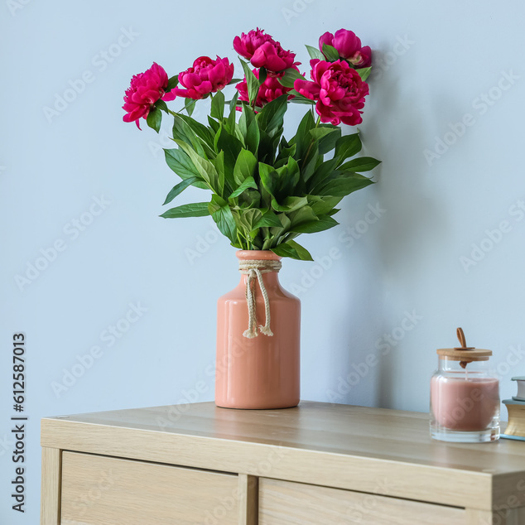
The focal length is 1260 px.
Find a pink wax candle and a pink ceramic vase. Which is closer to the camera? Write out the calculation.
Pink wax candle: at (464, 396), depth ≈ 134.7 cm
Pink ceramic vase: at (258, 350), depth ≈ 160.8 cm
Compare the depths: 134.7 < 160.8
Closer to the camera: pink wax candle
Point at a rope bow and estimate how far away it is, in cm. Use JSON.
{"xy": [251, 297], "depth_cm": 160.6}
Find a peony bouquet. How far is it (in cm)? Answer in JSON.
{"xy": [257, 142], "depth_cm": 161.7}
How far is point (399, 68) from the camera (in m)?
1.701
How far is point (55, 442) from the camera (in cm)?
150.0
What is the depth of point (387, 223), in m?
1.703
